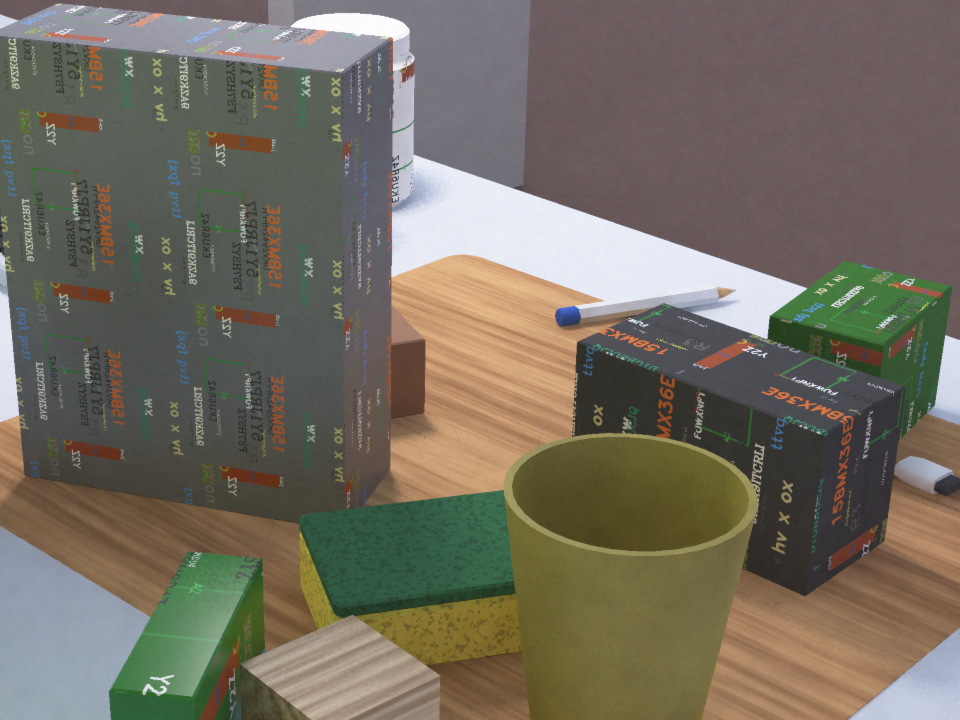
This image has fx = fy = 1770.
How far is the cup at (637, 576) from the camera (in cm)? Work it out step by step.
Real size ≈ 7.6 cm
Opposite edges: (514, 576), (738, 576)
Apparent size = 738 - 514 = 224 px
Depth = focal length × real size / apparent size = 1770 × 7.6 / 224 = 60.1 cm
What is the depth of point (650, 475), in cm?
65.1
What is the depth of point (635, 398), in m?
0.769
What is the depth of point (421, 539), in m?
0.705
